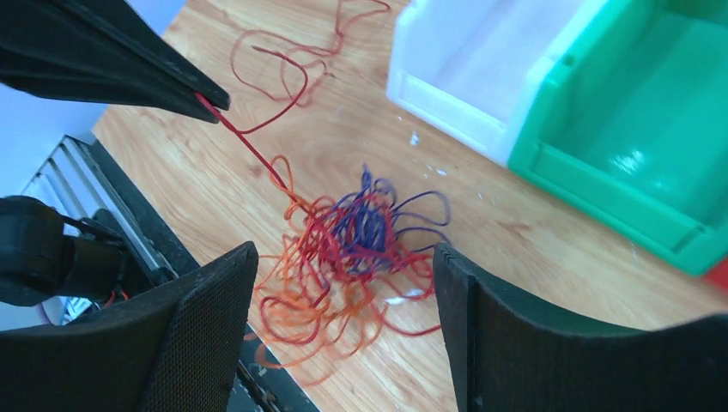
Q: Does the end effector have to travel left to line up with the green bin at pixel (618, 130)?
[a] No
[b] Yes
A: [a]
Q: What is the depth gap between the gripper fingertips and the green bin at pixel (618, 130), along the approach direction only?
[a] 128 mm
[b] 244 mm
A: [a]
